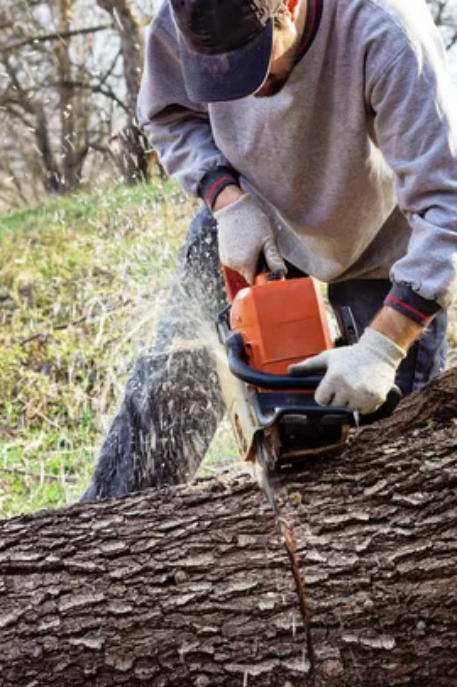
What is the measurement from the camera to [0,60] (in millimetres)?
13361

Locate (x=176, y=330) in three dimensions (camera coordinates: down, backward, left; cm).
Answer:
(-4, -299, 15)

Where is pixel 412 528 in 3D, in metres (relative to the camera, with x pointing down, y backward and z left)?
(0.41, -2.21, -0.41)

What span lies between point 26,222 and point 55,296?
3.29 meters

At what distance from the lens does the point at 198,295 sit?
10.0 feet

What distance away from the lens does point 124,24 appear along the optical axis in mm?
12575

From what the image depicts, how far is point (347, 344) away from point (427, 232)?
15.0 inches

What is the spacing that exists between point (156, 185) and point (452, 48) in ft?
45.3

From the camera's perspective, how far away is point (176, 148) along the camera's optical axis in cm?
292

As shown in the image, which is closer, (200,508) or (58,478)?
(200,508)

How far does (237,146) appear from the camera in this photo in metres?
2.73

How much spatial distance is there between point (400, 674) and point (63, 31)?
12364 mm

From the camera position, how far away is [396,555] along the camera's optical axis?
218 cm

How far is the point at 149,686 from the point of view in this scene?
2.16 metres

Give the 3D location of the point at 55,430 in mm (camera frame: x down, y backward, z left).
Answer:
(459, -5322, 913)

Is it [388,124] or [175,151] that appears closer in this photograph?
[388,124]

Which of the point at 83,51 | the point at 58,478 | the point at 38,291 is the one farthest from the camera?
the point at 83,51

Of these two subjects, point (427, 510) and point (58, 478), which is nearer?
point (427, 510)

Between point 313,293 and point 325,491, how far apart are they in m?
0.46

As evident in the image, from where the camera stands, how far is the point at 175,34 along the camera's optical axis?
269cm

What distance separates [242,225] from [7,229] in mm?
7656

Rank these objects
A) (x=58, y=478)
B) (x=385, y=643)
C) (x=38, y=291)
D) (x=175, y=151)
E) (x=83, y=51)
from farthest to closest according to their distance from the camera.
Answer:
(x=83, y=51)
(x=38, y=291)
(x=58, y=478)
(x=175, y=151)
(x=385, y=643)

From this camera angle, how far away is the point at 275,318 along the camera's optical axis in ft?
7.36
